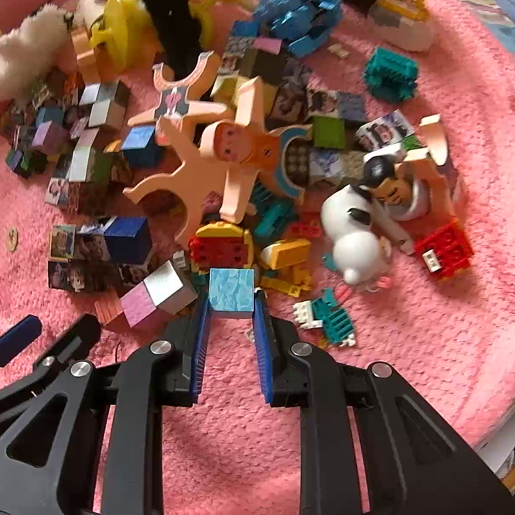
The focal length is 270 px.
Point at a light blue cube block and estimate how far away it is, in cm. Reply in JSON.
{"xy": [231, 294], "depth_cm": 11.7}
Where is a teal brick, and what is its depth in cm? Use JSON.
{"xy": [392, 74], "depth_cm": 13.6}
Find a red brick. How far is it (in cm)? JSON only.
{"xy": [447, 250], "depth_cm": 11.6}
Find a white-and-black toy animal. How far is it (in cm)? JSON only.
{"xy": [355, 232], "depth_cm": 13.1}
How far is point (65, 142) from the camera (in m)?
0.174
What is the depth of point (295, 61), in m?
0.135
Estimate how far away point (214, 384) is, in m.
0.145
